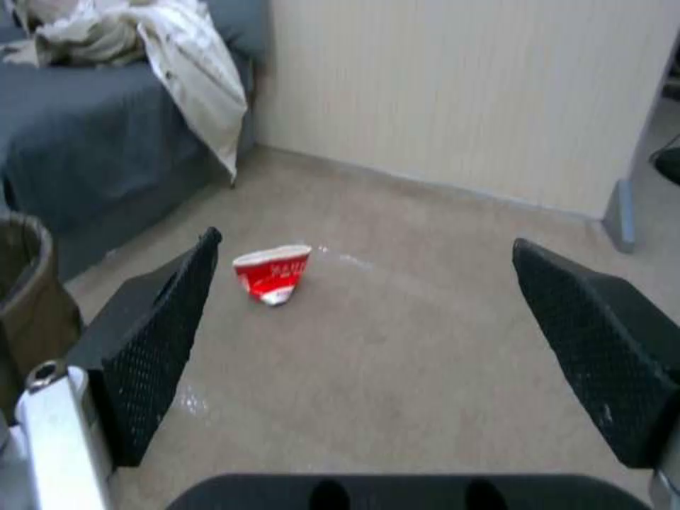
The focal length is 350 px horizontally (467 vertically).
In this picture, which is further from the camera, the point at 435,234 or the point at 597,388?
the point at 435,234

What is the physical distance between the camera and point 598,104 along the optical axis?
92.9 centimetres

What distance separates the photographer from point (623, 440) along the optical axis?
0.08 meters

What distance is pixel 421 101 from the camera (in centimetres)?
108.0

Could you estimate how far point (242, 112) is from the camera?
1015 millimetres

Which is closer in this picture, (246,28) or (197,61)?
(197,61)

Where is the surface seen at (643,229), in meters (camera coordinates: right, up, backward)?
(0.888, 0.058, -1.007)

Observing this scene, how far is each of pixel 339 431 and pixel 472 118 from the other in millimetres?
826

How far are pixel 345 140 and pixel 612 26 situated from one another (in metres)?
0.77

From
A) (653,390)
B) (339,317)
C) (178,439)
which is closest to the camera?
(653,390)

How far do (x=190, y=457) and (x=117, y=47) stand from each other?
81.2cm

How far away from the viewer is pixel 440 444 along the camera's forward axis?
0.53 m

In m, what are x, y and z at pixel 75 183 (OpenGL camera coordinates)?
(-0.537, 0.108, -0.695)

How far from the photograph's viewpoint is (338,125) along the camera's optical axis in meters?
1.20

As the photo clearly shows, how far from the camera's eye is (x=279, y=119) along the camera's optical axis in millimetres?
1271

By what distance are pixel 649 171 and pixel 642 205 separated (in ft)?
0.98

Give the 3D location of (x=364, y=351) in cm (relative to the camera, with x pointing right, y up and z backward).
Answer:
(4.4, -13.7, -65.7)

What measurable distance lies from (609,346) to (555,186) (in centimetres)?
113.3

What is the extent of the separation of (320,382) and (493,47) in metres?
0.84

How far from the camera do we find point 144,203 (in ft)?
2.92

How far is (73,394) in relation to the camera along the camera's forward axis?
0.213 feet

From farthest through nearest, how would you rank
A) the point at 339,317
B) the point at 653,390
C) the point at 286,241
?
the point at 286,241
the point at 339,317
the point at 653,390

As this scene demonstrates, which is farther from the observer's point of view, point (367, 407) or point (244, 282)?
point (244, 282)
